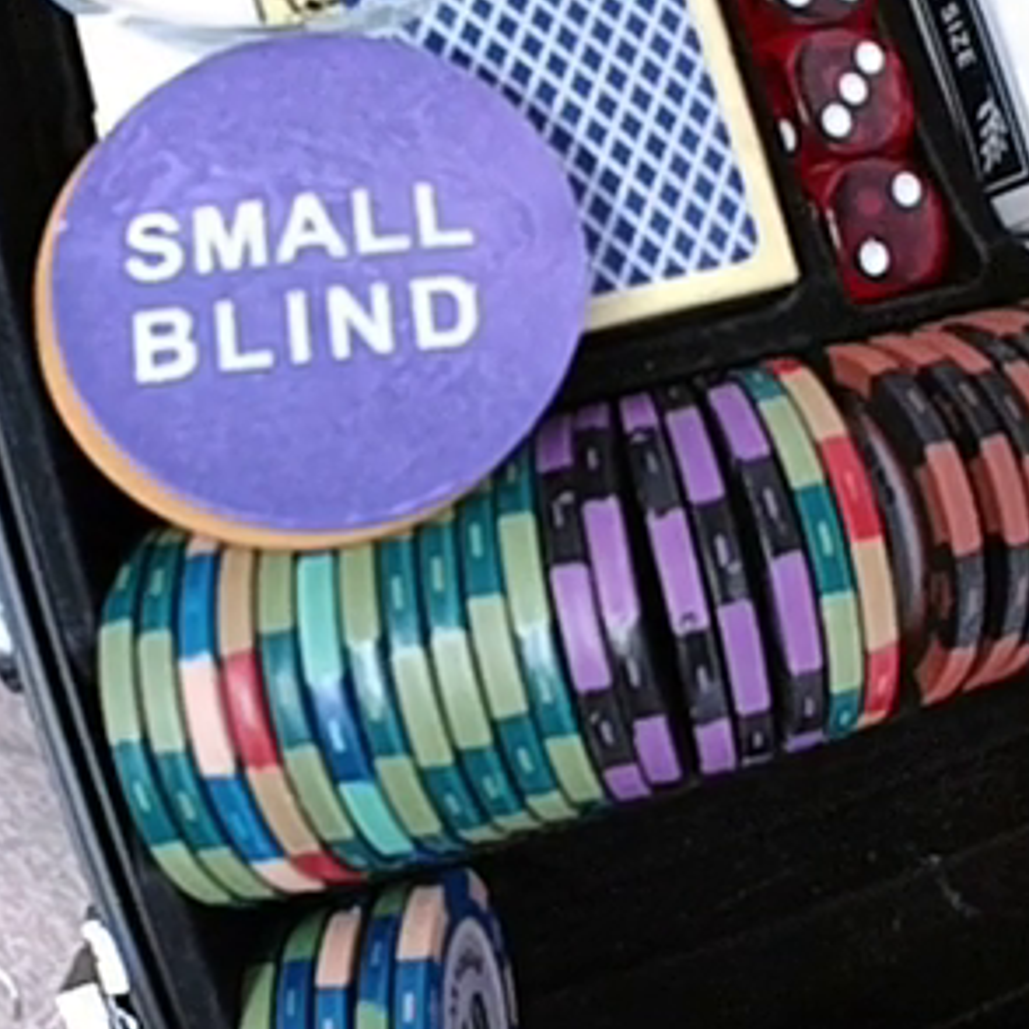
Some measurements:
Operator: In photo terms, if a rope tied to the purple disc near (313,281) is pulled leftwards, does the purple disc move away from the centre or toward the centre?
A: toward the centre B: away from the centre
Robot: B
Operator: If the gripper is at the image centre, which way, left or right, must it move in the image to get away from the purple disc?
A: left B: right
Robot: B
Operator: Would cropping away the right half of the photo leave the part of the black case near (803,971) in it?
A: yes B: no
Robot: B
